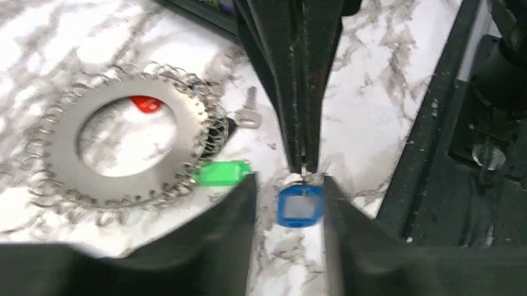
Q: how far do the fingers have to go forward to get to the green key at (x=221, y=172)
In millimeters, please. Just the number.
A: 97
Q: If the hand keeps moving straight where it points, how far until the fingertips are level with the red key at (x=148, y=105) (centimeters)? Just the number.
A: 16.9
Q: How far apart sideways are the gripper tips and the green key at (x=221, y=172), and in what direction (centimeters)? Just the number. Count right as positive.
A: -6.4
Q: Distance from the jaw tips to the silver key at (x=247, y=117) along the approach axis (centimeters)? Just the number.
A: 16.2
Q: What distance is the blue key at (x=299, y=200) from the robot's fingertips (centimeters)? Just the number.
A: 1.0
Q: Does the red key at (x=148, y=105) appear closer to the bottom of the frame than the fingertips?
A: no
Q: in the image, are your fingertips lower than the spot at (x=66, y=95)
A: yes
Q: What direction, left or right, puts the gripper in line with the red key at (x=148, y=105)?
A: left
